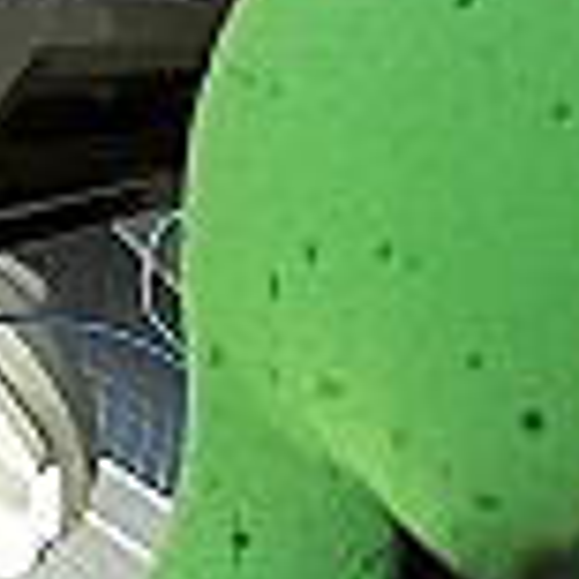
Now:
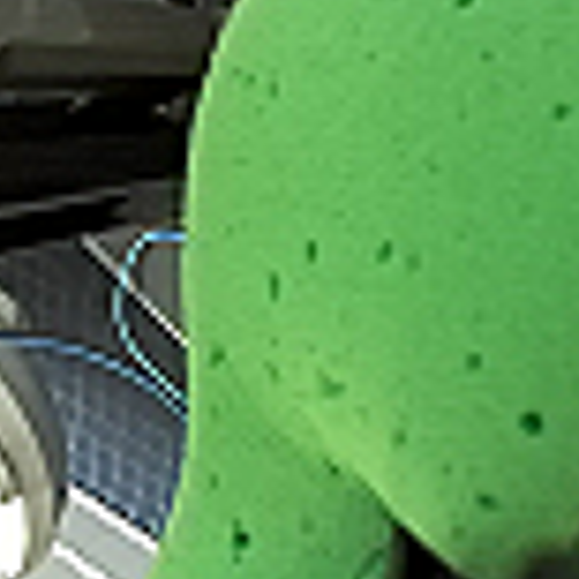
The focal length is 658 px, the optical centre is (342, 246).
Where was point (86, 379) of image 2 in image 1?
[114, 355]
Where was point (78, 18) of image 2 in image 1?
[104, 19]
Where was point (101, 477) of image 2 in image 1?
[129, 447]
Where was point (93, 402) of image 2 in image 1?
[119, 375]
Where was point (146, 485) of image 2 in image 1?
[172, 454]
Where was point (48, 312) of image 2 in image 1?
[75, 290]
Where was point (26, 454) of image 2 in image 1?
[60, 429]
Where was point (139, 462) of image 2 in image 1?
[163, 432]
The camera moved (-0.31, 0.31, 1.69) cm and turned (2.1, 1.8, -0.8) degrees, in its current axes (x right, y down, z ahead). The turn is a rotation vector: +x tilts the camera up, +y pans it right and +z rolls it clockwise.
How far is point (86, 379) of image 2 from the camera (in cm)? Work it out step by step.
Match in image 1: (114, 355)
Lens distortion: small
Without the rotation = (114, 355) rotated by (-2.1, -1.8, 0.8) degrees = (87, 378)
Parallax in x = 87 - 86 = 1 px, too small to triangulate
Depth by eye: about 112.7 cm
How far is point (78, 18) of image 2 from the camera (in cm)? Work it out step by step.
Match in image 1: (104, 19)
Lens distortion: small
Without the rotation = (104, 19) rotated by (-2.1, -1.8, 0.8) degrees = (86, 40)
Parallax in y = 40 - 18 = 22 px
Pixels from centre = 40 - 246 = -206 px
Depth = (focal length * move down - pixels from centre * move ahead) / parallax = (658 * 0.31 - (-206) * 1.69) / 22 = (203.98 - (-348.14)) / 22 = 552.12 / 22 = 25.1 cm
